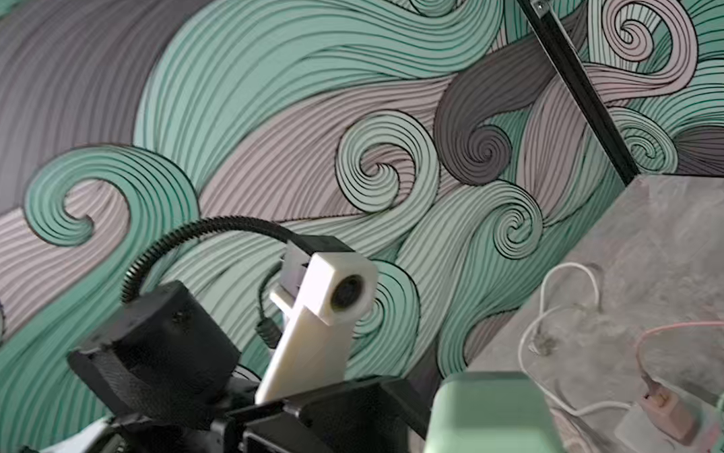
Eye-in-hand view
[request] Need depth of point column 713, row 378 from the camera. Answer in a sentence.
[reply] Along the camera's viewing axis, point column 713, row 378 is 0.405 metres out.
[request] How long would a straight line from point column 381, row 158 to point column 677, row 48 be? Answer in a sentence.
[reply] A straight line from point column 381, row 158 to point column 677, row 48 would be 0.479 metres long.
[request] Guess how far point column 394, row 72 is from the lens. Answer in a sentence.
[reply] As far as I can tell, point column 394, row 72 is 0.749 metres from the camera.
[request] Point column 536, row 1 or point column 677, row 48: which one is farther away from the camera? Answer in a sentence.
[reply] Of point column 536, row 1 and point column 677, row 48, the one sitting further away is point column 536, row 1.
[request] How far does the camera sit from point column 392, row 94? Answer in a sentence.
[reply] The camera's distance to point column 392, row 94 comes out to 0.753 metres.
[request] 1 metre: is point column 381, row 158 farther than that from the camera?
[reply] no
